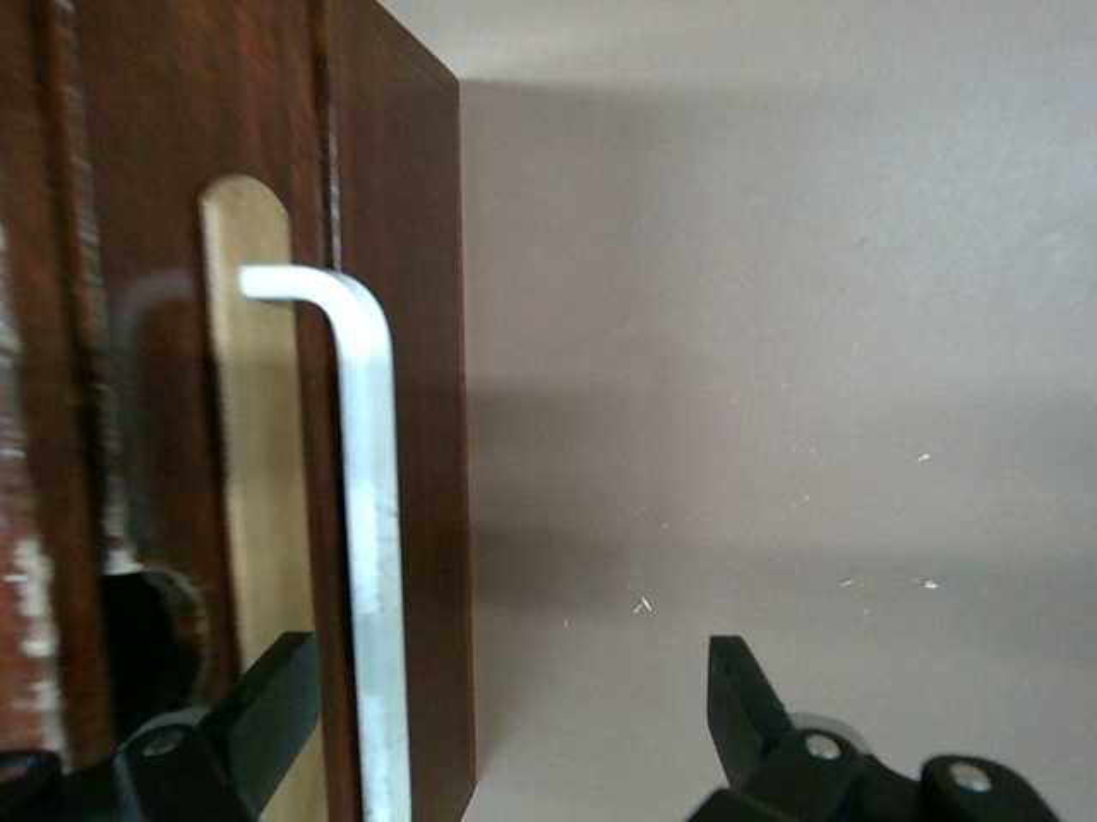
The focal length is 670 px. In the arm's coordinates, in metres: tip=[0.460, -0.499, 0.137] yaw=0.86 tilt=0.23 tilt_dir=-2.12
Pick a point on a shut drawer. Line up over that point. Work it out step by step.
Shut drawer: at (259, 497)
Where the gripper would land: (602, 513)
Gap right in the image: about -0.059 m
Gap up in the image: about 0.044 m
Image right, in the arm's axes = (cos(yaw), sin(yaw)) = (cos(0.86), sin(0.86)) = (0.652, 0.758)
Image up, in the arm's axes = (-sin(yaw), cos(yaw)) = (-0.758, 0.652)
Move = gap right * image right + gap up * image up = -0.059 * (0.652, 0.758) + 0.044 * (-0.758, 0.652) = (-0.072, -0.016) m
New position = tip + move = (0.460, -0.499) + (-0.072, -0.016) = (0.388, -0.515) m
Length of the move = sqrt((-0.072)^2 + (-0.016)^2) = 0.074 m
Lined up before moving (within 0.02 m)? 0.074 >= 0.02, so no
